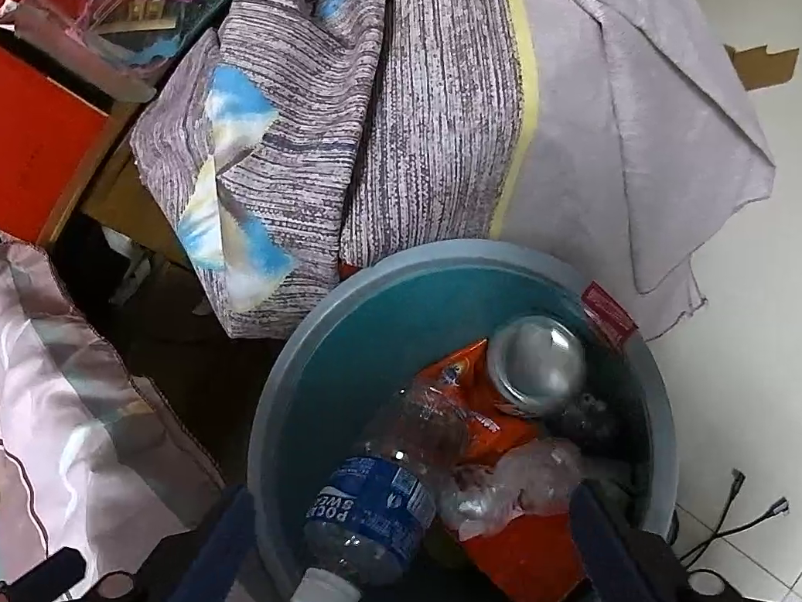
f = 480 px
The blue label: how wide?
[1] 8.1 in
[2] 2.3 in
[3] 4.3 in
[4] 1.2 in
2
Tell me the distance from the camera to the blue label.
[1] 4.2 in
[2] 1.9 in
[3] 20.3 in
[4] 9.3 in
4
